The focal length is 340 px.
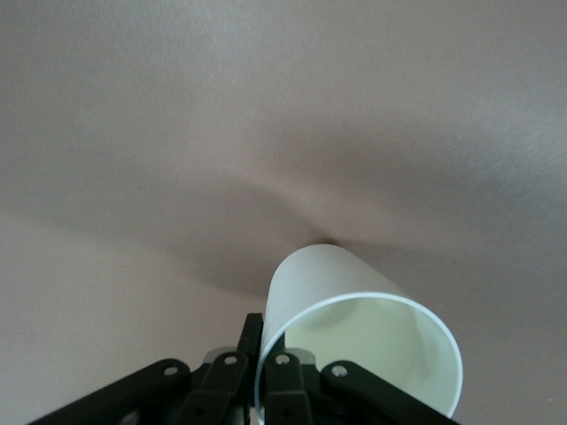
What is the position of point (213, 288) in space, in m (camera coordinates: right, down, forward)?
(-0.049, 0.048, 0.231)

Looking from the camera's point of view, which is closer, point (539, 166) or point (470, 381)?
point (539, 166)

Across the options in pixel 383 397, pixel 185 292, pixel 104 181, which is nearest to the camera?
pixel 383 397

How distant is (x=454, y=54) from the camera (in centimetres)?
17.0

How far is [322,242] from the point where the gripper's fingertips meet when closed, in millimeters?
74

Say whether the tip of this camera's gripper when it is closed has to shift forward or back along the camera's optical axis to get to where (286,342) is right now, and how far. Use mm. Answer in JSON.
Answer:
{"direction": "forward", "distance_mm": 34}

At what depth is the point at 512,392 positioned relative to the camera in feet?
0.778

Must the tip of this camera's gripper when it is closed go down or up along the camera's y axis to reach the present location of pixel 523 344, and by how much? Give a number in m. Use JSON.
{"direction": "down", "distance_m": 0.022}

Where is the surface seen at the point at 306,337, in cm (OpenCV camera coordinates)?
(1.2, 7.1, 20.1)

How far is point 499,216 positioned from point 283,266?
0.128m

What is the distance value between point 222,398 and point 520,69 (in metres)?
0.197

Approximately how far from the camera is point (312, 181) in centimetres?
19.9

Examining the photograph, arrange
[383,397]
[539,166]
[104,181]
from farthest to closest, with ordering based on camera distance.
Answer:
[104,181] > [539,166] > [383,397]

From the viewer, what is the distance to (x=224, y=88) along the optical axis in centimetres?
18.6

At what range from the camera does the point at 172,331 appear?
24.8cm

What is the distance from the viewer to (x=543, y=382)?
0.232 m

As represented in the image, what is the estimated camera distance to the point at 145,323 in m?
0.248

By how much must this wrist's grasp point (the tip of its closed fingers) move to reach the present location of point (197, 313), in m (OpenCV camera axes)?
(-0.052, 0.006, 0.076)

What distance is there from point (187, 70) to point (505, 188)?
187mm

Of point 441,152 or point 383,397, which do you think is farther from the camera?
point 441,152

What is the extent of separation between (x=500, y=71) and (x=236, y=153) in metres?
0.144

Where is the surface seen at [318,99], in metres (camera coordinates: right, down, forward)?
(0.017, -0.063, 0.184)

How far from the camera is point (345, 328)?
0.200 meters

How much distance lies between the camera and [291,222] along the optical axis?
8.24 inches

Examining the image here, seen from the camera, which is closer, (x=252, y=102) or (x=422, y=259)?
(x=252, y=102)

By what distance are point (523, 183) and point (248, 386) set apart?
0.582ft
